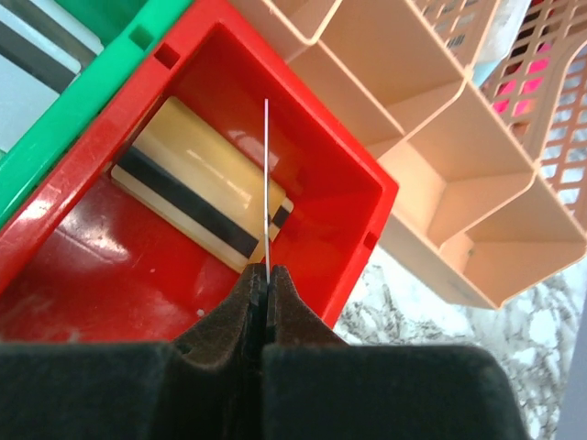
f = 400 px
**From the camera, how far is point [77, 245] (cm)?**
About 18.4 cm.

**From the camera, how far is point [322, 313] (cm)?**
About 16.5 cm.

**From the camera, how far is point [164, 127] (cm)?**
About 20.2 cm.

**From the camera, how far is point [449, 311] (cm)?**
About 33.2 cm.

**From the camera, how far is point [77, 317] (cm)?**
About 18.2 cm.

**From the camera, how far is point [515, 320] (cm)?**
About 38.6 cm.

